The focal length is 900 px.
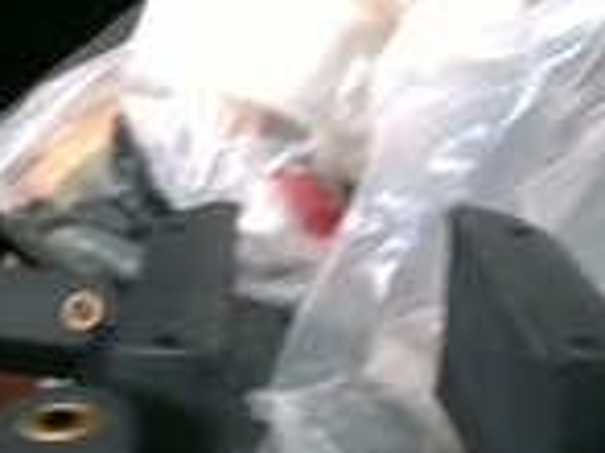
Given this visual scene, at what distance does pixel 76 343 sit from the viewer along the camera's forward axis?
0.12m

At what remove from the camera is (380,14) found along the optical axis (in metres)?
0.12

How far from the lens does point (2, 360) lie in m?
0.12

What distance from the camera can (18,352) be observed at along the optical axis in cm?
11.8

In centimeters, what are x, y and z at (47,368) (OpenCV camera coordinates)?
(-3.5, 1.9, 12.1)

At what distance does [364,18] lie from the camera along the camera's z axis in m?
0.12

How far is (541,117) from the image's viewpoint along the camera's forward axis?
10.6 cm

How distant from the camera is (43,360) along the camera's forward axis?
119mm

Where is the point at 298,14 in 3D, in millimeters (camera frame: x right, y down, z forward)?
(-1, -29, 120)

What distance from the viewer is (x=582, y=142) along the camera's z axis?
0.11 metres

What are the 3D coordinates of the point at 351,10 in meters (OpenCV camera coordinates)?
(0.007, -0.029, 0.121)

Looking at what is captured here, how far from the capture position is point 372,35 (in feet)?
0.39
